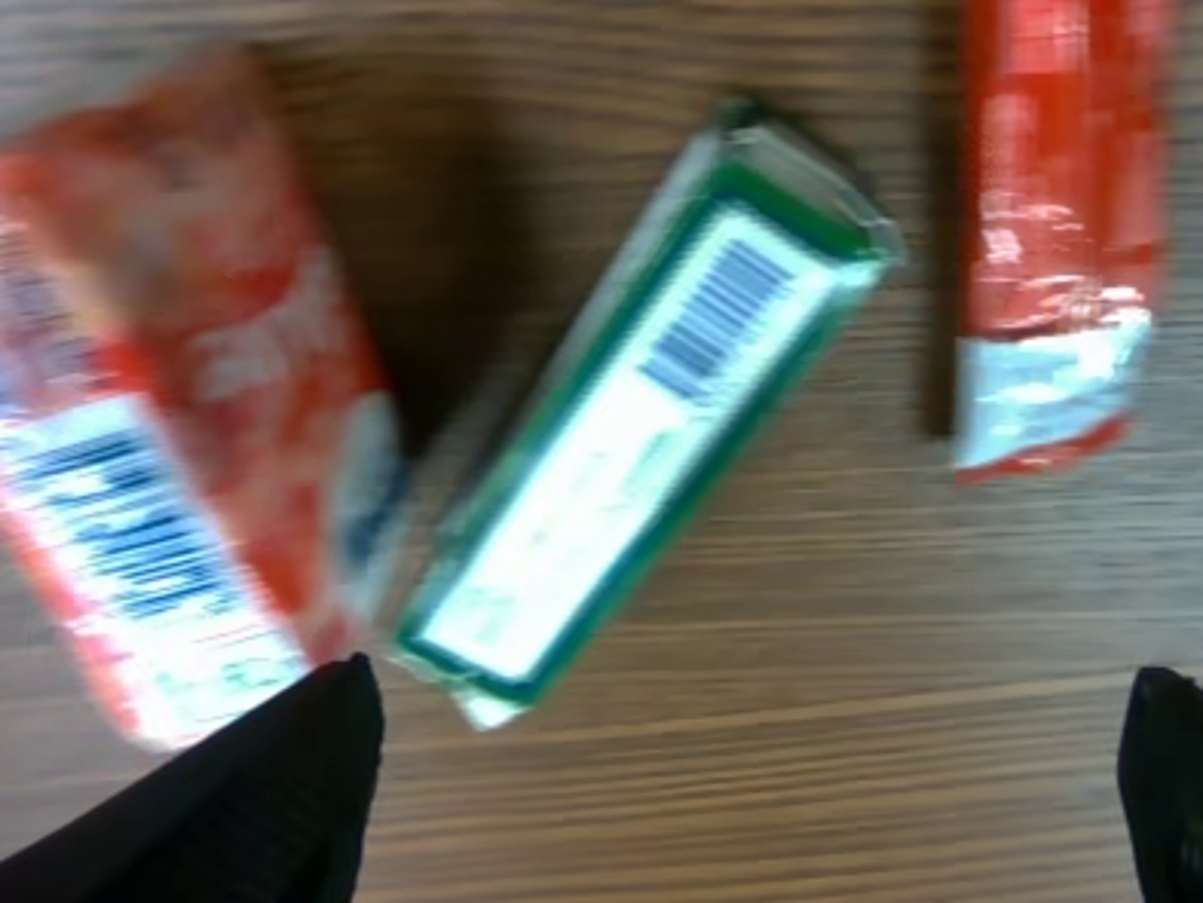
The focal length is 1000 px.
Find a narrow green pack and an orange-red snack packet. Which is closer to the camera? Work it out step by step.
Narrow green pack: pixel (763, 246), depth ≈ 12.0 cm
Orange-red snack packet: pixel (81, 280), depth ≈ 9.5 cm
Comparison: 9.5 < 12.0
Closer: orange-red snack packet
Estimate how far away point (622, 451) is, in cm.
13.2
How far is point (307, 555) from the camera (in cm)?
12.2
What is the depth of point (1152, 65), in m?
0.137
